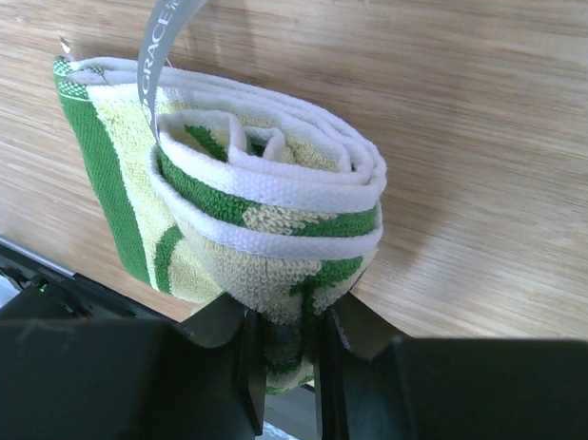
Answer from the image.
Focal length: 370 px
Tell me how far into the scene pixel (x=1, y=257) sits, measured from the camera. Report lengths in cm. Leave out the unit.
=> 38.0
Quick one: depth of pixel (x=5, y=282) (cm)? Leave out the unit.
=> 41.4
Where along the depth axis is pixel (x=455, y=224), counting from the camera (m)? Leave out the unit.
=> 0.124
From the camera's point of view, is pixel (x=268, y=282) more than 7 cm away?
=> Yes.
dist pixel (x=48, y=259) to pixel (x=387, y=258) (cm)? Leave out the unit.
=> 34.3
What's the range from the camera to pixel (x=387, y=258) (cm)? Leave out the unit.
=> 14.9
